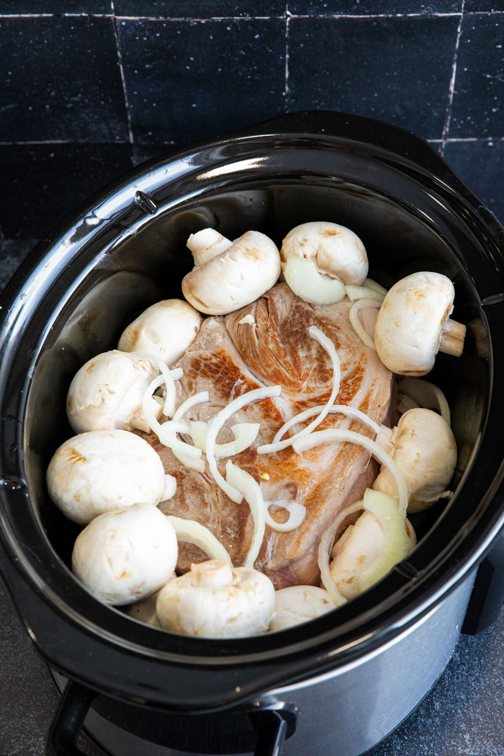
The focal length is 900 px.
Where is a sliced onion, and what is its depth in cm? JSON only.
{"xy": [326, 408], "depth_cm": 45.0}
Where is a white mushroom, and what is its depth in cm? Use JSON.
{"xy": [104, 474], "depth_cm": 41.6}
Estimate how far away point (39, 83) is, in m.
0.57
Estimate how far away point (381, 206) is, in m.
0.47
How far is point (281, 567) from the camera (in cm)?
42.4
